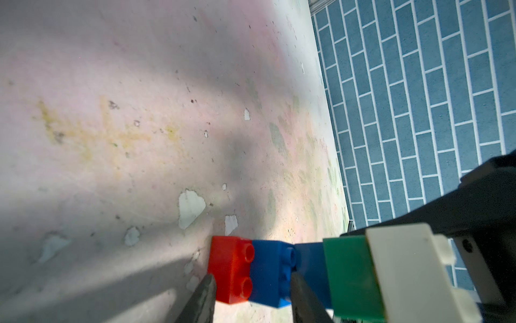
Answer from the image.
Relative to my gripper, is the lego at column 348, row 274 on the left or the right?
From what I can see, right.

